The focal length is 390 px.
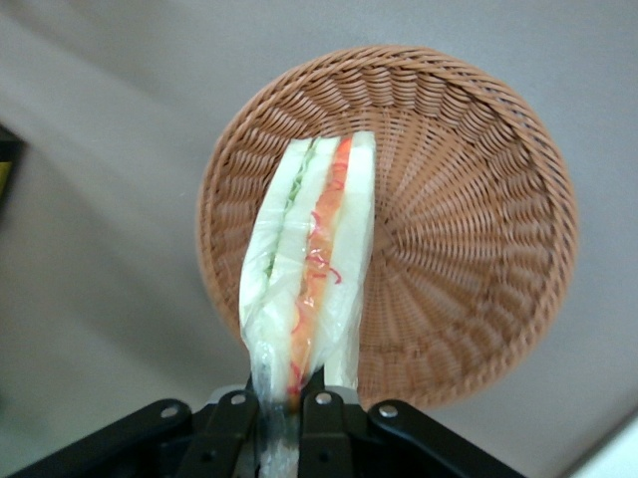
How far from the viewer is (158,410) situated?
10.8 cm

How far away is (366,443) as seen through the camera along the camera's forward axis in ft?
0.35

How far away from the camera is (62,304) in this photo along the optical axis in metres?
0.44

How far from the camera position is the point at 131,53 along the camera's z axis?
35.8 centimetres

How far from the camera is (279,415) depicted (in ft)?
0.41

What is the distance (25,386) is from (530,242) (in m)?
0.60

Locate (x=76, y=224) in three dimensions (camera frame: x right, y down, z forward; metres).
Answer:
(-0.265, -0.021, 0.414)

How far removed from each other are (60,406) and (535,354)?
0.55m

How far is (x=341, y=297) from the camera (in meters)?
0.15

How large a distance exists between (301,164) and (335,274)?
0.219 feet

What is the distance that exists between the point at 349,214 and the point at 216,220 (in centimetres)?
19.4

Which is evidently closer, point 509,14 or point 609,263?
point 509,14

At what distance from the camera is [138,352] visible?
44.0 cm

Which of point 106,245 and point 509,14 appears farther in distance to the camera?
point 106,245

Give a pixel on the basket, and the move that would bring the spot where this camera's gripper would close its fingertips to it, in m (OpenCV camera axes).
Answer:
(478, 228), offset (0.142, -0.065, 0.157)

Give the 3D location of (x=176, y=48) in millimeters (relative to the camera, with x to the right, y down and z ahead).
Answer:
(-131, -178, 349)

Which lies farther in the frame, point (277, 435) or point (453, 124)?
point (453, 124)

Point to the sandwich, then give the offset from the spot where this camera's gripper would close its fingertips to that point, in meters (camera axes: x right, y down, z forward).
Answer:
(308, 269), offset (0.007, -0.043, -0.015)

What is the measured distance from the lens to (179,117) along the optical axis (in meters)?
0.36
